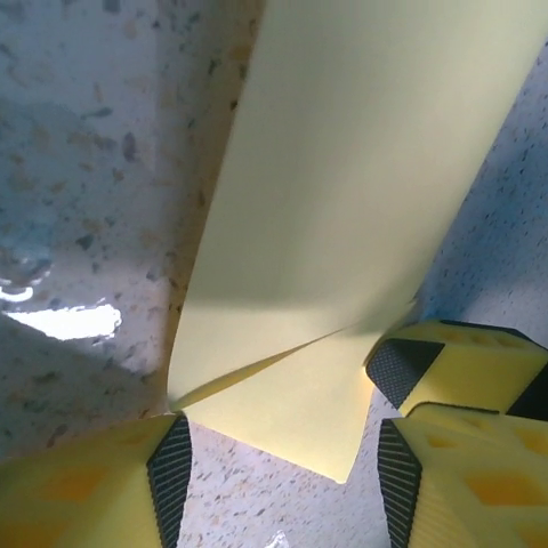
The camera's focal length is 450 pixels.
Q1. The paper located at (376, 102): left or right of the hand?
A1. Pretty sure it's right.

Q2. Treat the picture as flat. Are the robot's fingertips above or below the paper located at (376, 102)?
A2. The robot's fingertips appear below the paper located at (376, 102) in the picture.

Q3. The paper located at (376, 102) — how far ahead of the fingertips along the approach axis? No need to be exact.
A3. Still 3 centimetres.

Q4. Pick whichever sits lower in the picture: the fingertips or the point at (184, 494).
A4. In the picture, the point at (184, 494) appears lower than the fingertips.

